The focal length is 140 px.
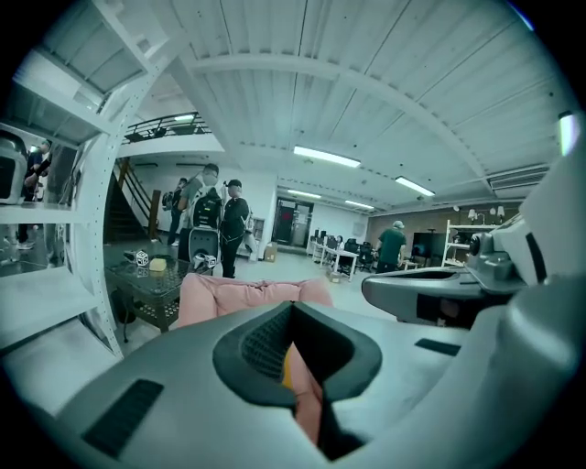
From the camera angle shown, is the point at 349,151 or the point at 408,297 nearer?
the point at 408,297

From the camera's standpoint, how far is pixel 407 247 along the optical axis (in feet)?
12.77

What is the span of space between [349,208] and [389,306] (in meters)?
5.60

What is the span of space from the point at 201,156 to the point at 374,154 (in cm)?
434.7

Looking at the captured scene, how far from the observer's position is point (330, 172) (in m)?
3.75

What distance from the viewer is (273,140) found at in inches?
104.25

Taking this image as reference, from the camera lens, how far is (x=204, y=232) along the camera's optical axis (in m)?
1.32

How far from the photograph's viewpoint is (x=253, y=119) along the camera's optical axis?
6.596 ft

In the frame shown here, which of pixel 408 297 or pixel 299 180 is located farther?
pixel 299 180

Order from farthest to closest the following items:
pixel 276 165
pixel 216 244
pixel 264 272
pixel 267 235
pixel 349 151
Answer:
pixel 267 235, pixel 276 165, pixel 264 272, pixel 349 151, pixel 216 244

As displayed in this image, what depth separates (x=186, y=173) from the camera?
3318mm

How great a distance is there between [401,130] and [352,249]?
3386mm

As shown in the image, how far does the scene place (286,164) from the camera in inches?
143.56

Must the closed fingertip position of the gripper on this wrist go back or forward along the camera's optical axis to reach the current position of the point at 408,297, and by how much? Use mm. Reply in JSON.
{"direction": "back", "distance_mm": 21}

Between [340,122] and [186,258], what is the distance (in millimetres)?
2838

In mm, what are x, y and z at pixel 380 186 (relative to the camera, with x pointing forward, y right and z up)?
(3782, 2860, 1517)

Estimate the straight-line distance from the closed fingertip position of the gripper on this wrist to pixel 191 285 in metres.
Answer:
0.51

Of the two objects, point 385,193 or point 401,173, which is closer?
point 401,173

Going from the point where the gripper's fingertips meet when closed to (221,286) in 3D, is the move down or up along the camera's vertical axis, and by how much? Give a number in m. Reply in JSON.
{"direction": "down", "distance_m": 0.157}

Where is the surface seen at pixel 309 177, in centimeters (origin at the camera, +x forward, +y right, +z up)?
(432.5, 63.4, 188.0)

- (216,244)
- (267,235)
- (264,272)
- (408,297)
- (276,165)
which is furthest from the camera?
(267,235)

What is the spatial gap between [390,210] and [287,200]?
429.1cm

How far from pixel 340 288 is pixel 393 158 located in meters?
3.14

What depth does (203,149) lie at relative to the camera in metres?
2.69

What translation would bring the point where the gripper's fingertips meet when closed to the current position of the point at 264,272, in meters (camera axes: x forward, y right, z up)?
(3.136, -0.625, -0.869)

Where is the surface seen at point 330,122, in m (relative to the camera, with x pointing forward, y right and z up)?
(1.850, 0.659, 1.834)

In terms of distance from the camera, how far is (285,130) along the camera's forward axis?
2271 millimetres
